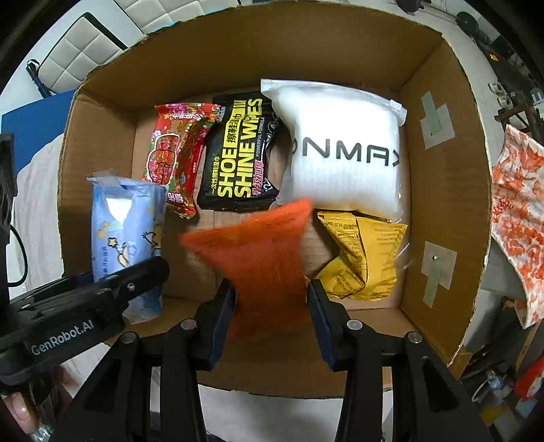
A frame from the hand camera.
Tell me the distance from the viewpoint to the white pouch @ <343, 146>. 12.4 centimeters, roughly.
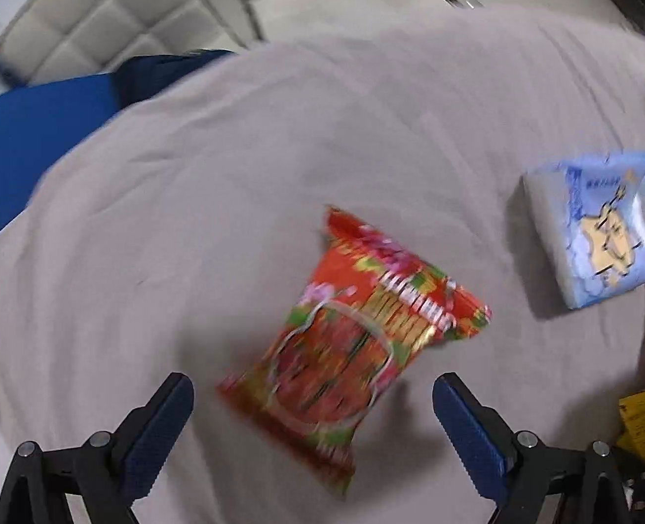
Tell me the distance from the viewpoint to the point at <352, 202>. 13.9 centimeters, roughly.
